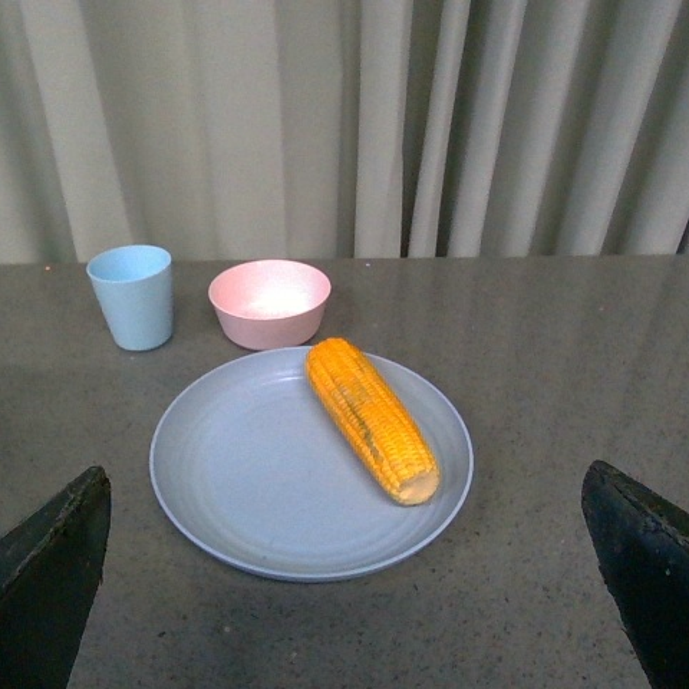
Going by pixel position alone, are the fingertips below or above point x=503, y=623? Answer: above
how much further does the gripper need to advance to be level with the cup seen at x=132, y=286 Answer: 0.386 meters
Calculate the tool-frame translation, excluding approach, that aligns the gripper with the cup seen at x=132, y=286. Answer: 0.154 meters left, 0.132 meters down
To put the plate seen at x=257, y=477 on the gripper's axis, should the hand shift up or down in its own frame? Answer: down
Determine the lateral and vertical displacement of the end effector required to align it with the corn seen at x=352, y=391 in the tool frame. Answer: 0.031 meters right, 0.166 meters down
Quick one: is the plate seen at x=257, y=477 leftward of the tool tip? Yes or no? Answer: yes
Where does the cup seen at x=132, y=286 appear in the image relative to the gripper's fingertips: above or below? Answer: above
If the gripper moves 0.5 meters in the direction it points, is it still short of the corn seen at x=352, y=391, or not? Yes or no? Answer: no
